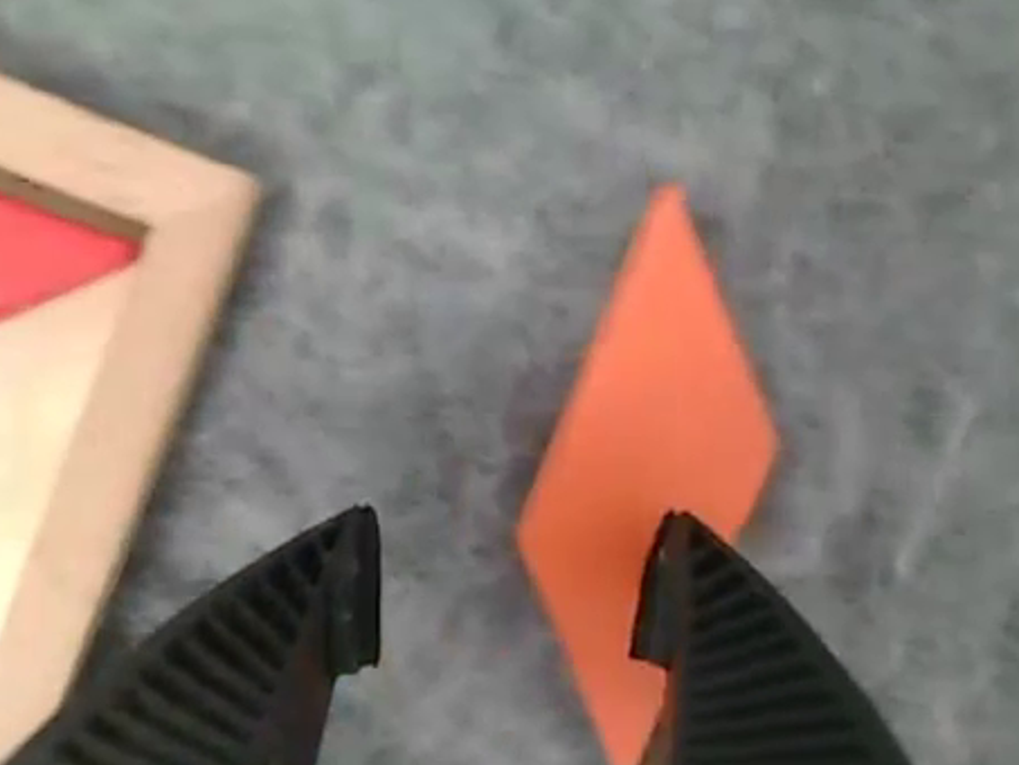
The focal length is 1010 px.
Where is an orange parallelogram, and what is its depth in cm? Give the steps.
Pixel: (651, 403)
Opposite edges: (547, 443), (743, 523)
Size in the image = sqrt((743 - 547)^2 + (523 - 443)^2) = 212 px
Real size ≈ 2.8 cm
Distance = focal length * real size / size in the image = 1010 * 2.8 / 212 = 13.3 cm
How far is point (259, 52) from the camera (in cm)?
12.8
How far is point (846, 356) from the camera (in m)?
0.135
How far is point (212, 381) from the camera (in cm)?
13.1
